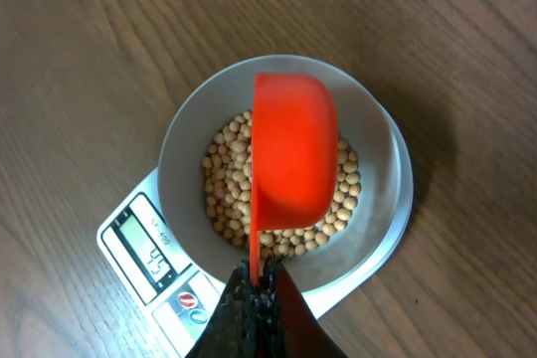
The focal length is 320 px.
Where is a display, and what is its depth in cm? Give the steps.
Location: (150, 257)
Endpoints: (125, 221), (163, 276)
Size in pixels = sqrt((163 - 125)^2 + (276 - 221)^2) = 67 px
Actual size: about 5.1 cm
Distance from the camera = focal length * actual size / size in pixels = 320 * 5.1 / 67 = 24.4 cm
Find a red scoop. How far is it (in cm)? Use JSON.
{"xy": [294, 122], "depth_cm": 10.1}
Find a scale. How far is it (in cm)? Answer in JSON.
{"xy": [175, 291], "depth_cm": 23.2}
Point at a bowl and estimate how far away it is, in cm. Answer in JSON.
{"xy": [219, 99], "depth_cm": 18.3}
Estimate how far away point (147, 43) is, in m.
0.281
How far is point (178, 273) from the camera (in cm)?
23.2
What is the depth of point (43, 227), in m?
0.285
